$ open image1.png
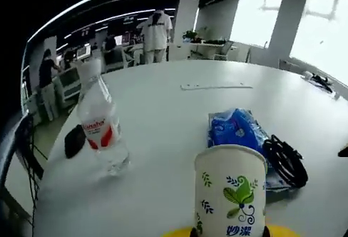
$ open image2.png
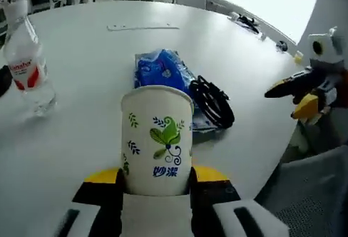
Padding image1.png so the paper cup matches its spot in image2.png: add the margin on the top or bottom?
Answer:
bottom
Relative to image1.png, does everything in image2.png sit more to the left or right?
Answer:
left
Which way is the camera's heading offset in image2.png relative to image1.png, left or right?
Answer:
right
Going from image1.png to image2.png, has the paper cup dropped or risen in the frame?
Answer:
risen
